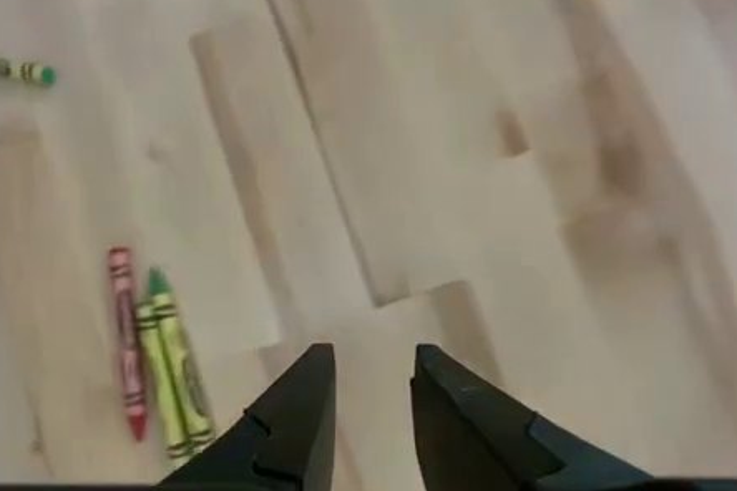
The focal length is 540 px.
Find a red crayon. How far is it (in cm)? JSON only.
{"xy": [120, 259], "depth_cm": 25.7}
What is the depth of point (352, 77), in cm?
25.1
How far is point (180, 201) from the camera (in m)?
0.260
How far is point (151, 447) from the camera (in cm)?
25.6
